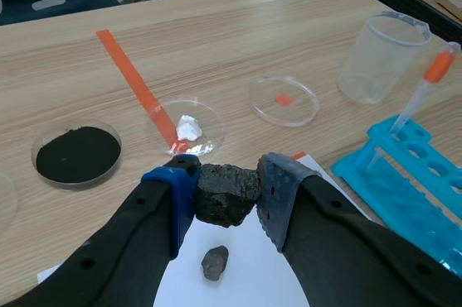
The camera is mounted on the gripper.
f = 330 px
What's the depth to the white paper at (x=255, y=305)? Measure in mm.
262 mm
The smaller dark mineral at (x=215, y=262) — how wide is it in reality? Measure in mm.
19 mm
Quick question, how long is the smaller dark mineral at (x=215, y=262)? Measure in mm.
30 mm
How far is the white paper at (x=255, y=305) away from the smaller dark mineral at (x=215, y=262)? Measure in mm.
48 mm
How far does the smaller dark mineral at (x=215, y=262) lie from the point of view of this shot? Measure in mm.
262 mm
